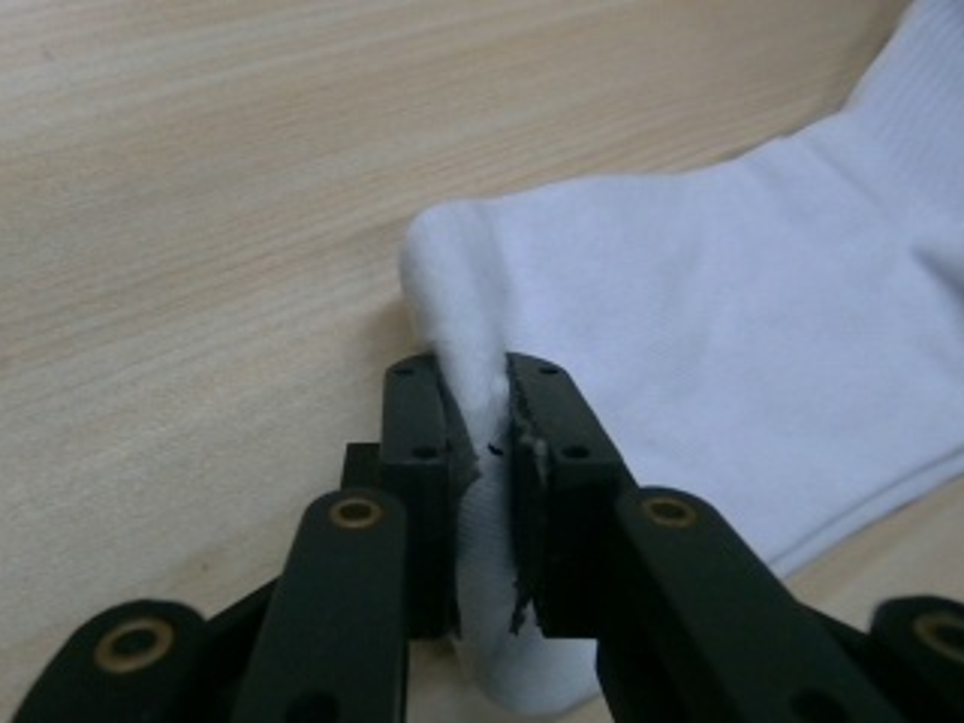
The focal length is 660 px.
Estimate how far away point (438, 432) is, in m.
0.082
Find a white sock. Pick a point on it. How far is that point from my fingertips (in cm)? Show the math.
Where the fingertips would meet: pixel (474, 405), depth ≈ 11.4 cm
White sock: pixel (787, 302), depth ≈ 14.4 cm
Ahead = object depth − fingertip depth = 14.4 − 11.4 = 3.0 cm
Right of the fingertips ≈ 7.2 cm
Down from the fingertips ≈ -2.1 cm
Total distance = √(ahead² + right² + down²) = √(3.0² + 7.2² + (-2.1)²) = 8.1 cm
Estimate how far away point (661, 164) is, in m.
0.159
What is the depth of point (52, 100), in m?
0.123
